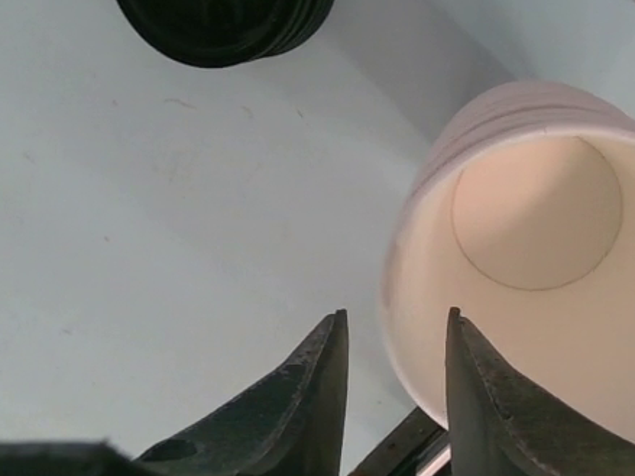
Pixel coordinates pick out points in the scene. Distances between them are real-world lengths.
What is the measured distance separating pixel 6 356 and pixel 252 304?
7.21 inches

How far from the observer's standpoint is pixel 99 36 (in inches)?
15.00

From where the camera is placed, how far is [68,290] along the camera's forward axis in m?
0.43

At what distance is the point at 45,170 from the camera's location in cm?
41.2

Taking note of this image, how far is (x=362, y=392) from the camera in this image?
0.41m

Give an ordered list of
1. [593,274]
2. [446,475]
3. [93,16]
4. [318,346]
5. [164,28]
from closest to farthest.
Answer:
[318,346] → [593,274] → [164,28] → [93,16] → [446,475]

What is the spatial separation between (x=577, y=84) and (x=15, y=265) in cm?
37.0

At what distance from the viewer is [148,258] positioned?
1.359ft

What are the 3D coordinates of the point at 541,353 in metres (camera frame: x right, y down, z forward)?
(0.073, 0.038, 0.195)

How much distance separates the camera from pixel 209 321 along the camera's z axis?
418 mm

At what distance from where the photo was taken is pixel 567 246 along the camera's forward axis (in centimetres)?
21.6

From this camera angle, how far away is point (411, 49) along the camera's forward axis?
1.129ft

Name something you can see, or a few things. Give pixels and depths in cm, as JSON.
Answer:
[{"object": "top cup", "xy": [572, 269], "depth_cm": 21.8}]

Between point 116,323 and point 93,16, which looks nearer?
point 93,16

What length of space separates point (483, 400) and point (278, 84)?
301mm

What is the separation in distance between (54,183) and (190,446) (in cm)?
37.2

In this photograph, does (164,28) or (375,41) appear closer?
(164,28)

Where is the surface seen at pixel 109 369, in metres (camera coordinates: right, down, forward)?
(-0.140, 0.090, 0.444)
